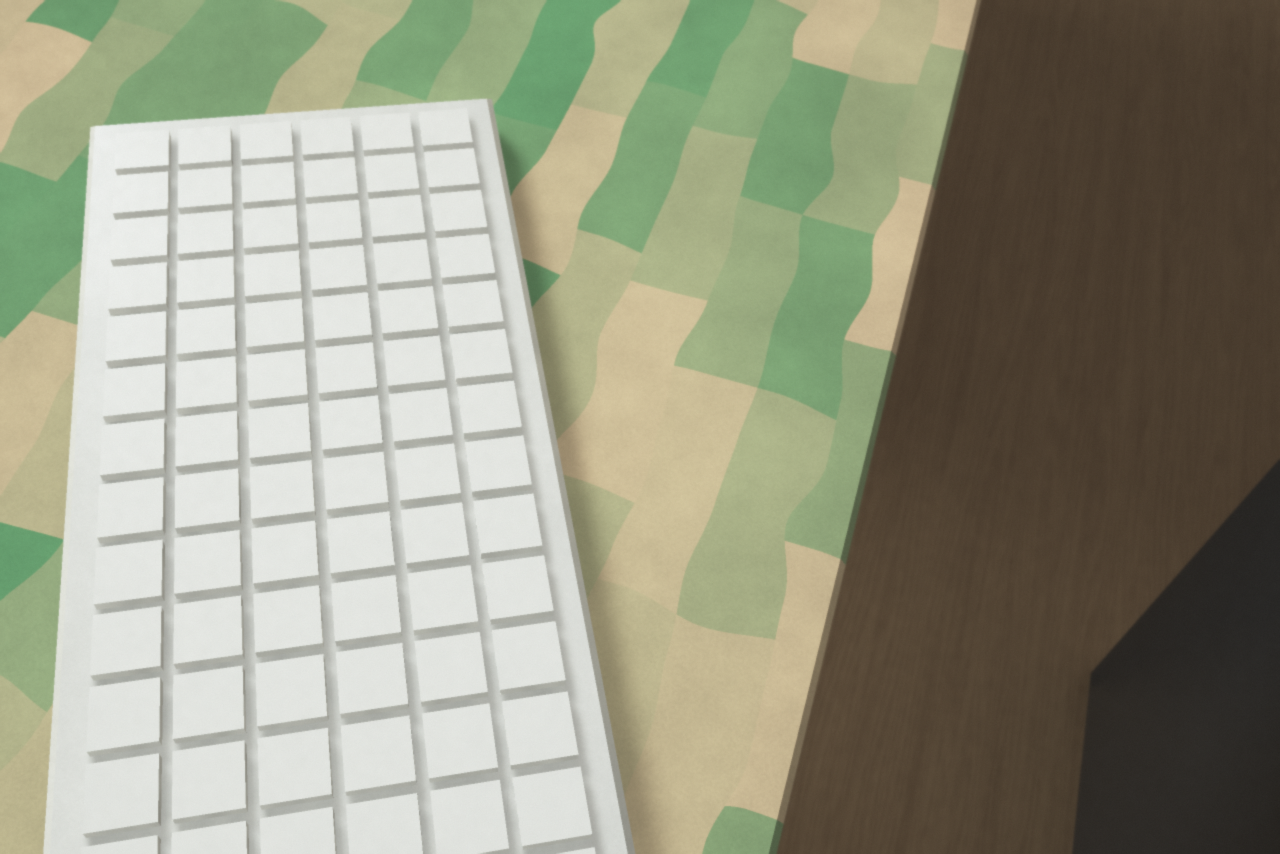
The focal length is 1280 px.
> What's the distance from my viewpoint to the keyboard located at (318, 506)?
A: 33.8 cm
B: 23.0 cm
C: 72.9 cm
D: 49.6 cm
A
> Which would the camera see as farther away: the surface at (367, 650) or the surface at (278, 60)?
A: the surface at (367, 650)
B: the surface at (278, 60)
B
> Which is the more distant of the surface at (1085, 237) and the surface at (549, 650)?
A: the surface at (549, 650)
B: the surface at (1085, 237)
B
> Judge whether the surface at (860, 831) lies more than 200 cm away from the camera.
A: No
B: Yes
A
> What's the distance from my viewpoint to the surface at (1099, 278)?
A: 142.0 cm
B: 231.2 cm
A
